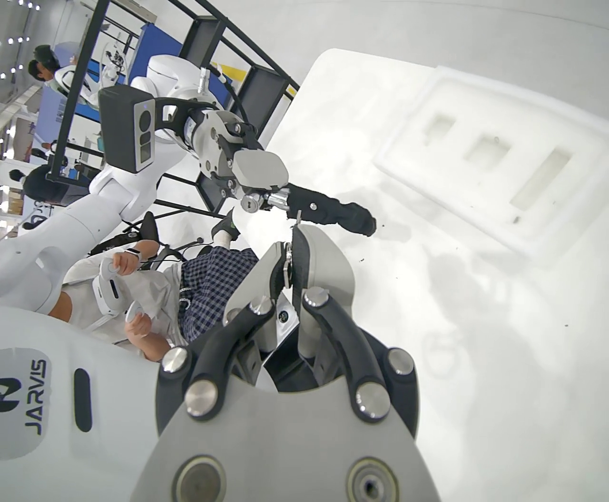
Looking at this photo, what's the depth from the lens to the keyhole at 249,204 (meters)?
0.215 m, roughly.
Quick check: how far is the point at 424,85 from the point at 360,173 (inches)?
Close to 7.8 in.
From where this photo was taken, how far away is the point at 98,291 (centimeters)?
Roughly 74.5 cm.
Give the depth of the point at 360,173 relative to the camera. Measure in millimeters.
510 mm, roughly.
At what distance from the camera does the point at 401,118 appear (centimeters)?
43.2 cm from the camera.
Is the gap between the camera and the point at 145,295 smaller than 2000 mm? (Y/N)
Y
